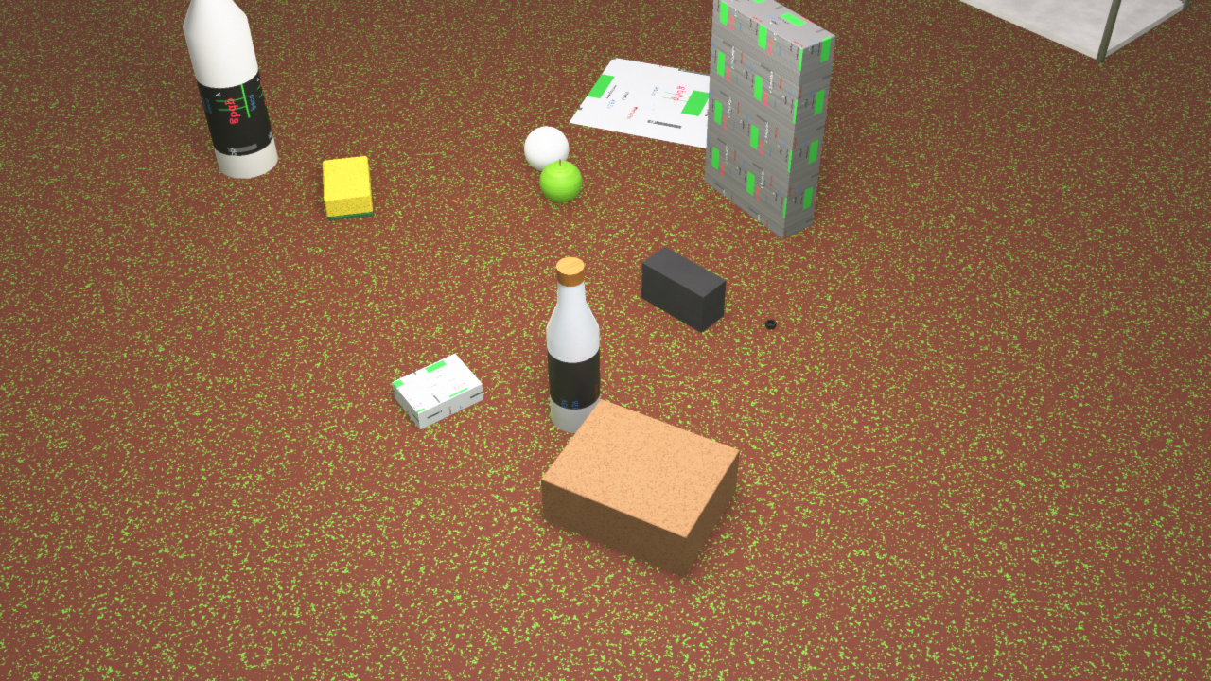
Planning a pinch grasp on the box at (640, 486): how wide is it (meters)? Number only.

0.18

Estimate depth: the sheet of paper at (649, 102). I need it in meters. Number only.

2.04

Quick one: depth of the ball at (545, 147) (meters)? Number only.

1.86

